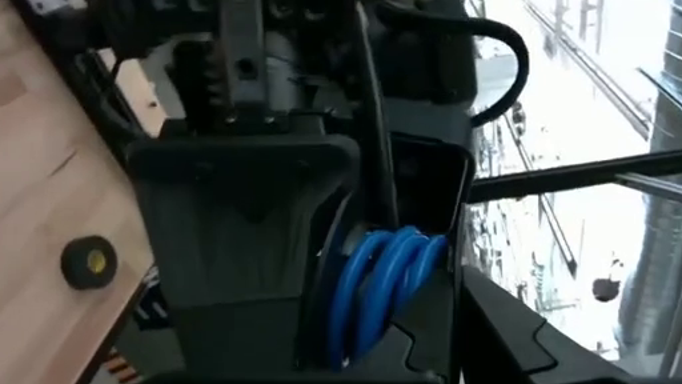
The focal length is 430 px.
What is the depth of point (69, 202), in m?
0.600
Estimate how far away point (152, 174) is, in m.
0.111
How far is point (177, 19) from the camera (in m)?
0.111
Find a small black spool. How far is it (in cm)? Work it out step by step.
Position in the image: (89, 256)
Edge pixels: (61, 262), (117, 262)
Size in the image = 117 - 61 = 56 px
True size ≈ 7.6 cm
Distance = focal length · true size / size in the image = 430 · 7.6 / 56 = 58.4 cm
